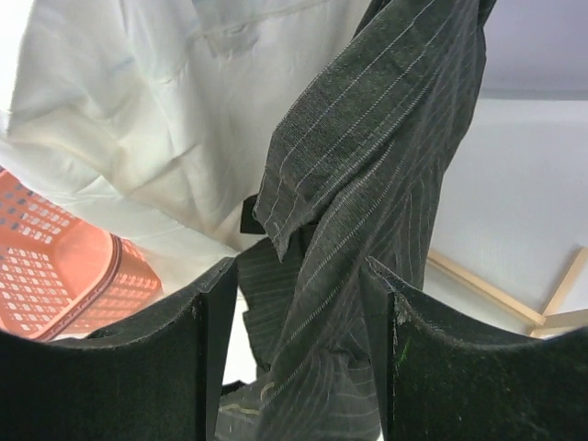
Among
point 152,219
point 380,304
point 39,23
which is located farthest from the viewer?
point 152,219

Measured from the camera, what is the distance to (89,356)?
0.047m

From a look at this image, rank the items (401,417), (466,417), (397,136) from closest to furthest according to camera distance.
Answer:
(466,417) < (401,417) < (397,136)

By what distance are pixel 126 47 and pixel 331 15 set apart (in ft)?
0.655

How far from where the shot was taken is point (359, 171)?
161 mm

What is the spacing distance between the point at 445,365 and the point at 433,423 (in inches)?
0.79

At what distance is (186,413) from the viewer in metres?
0.086

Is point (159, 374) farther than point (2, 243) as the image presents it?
No

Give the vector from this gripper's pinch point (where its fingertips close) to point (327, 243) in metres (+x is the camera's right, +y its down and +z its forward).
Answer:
(0.013, -0.008, 0.010)

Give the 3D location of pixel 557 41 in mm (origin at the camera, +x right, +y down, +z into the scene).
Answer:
(409, -292, 567)

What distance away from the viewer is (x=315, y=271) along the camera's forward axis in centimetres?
16.0

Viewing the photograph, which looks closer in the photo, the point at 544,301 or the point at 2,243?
the point at 544,301

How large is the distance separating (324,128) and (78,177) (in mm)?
273

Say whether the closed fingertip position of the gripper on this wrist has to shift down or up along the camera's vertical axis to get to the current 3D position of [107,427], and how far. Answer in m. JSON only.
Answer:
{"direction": "down", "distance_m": 0.017}

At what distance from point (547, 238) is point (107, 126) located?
0.625 m

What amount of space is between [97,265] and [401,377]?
0.726 meters

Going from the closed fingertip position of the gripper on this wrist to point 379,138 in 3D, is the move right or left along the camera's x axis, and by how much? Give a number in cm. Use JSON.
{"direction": "right", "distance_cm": 3.7}

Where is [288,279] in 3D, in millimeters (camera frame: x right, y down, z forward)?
(-19, 91, 607)

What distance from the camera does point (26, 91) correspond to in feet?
0.836

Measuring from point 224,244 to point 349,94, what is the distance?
460 mm

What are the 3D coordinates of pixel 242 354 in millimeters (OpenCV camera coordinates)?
(-95, 211, 589)

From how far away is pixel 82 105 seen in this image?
0.974 feet

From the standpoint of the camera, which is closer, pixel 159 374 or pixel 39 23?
pixel 159 374

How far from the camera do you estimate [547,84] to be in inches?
25.37

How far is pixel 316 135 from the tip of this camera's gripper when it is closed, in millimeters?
58

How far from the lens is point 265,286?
1.991 feet

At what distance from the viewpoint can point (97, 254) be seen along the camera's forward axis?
69.4 centimetres
